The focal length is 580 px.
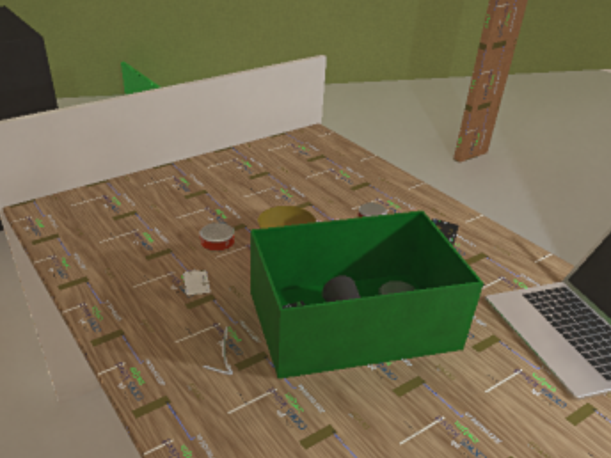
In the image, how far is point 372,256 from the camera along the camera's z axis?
1319 mm

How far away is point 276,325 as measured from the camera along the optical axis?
1039mm

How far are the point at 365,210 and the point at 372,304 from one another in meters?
0.381

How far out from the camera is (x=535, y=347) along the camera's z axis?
1.180 metres

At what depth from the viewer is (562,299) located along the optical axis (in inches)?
51.73

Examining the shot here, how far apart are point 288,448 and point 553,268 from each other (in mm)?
820

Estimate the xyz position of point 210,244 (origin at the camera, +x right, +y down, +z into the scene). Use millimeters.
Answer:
(-233, 37, 1404)

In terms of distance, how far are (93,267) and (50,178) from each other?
398mm

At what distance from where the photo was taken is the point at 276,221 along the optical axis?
4.973 ft

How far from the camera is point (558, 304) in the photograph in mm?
1298

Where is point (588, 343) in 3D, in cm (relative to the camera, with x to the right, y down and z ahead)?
(56.0, 23.1, 119.8)

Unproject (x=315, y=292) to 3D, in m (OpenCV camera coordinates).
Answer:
(0.019, 0.142, 1.302)

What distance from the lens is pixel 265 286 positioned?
1099 millimetres

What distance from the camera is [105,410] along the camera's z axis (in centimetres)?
196.1

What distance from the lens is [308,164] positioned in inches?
72.20
